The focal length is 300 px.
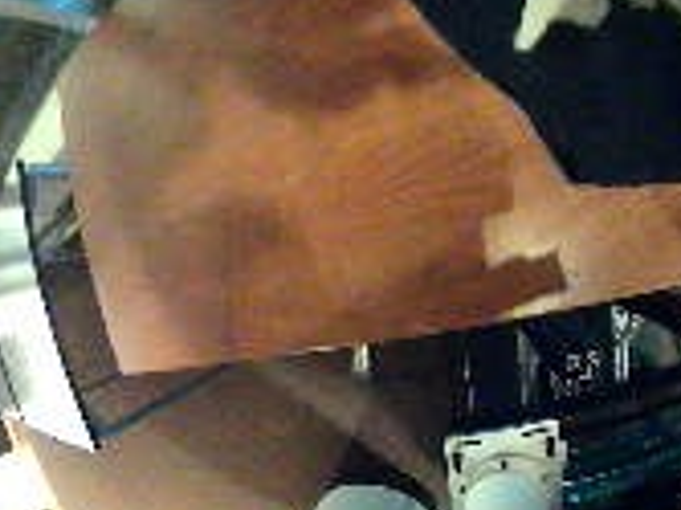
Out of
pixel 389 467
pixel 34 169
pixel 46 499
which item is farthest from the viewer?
pixel 46 499

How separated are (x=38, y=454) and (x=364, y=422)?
522.3 cm

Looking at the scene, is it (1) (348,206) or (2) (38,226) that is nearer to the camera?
(1) (348,206)

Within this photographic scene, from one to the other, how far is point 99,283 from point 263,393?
95.0 centimetres

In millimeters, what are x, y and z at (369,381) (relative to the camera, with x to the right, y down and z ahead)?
(115, 438, 1031)

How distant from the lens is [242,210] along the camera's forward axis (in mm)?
307

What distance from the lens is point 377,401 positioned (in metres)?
1.024

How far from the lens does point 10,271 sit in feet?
1.821

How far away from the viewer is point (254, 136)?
0.299 meters

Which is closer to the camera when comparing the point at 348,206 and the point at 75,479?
the point at 348,206

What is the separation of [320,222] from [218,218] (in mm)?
116

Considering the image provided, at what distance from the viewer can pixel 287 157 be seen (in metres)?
0.291

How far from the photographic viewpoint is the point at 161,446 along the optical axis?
139.7cm

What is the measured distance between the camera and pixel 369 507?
32.02 inches

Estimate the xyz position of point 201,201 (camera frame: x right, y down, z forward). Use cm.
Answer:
(-15.0, -6.5, 32.2)

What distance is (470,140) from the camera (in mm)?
246

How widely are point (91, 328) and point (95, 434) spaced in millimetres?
1629
